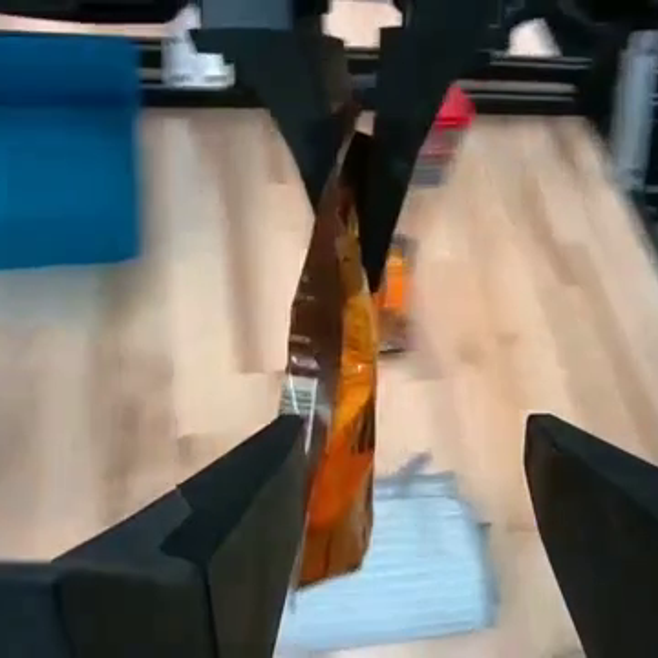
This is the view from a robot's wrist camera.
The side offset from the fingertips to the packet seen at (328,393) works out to 1.9 centimeters to the left.
